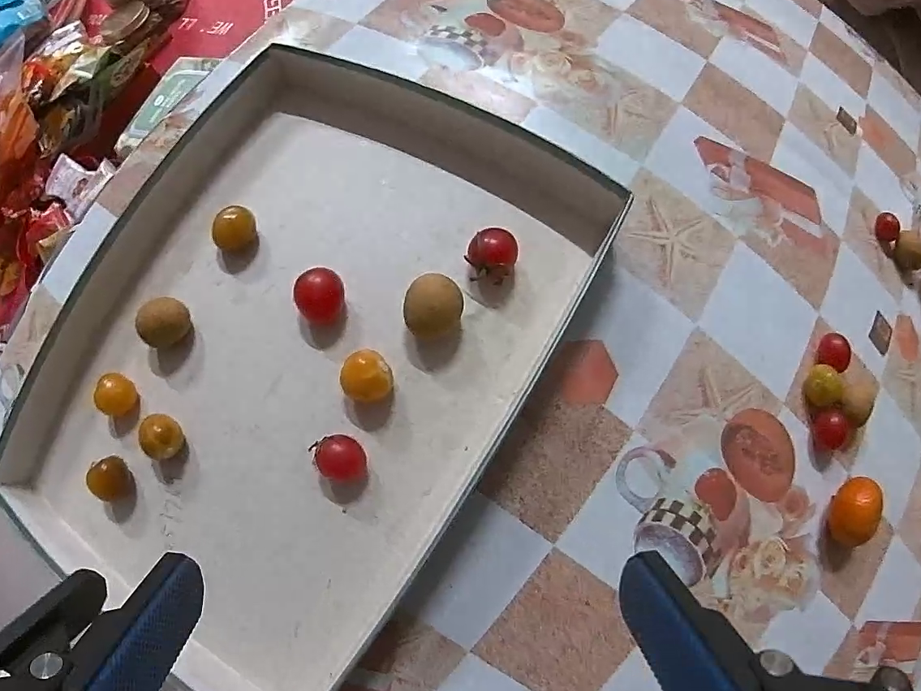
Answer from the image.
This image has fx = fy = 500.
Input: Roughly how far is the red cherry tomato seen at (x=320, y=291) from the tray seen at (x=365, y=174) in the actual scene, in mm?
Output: 77 millimetres
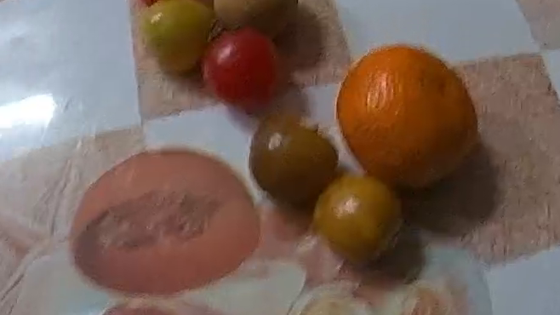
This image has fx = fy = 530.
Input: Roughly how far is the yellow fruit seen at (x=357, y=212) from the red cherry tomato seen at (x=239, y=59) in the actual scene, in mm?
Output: 51 millimetres
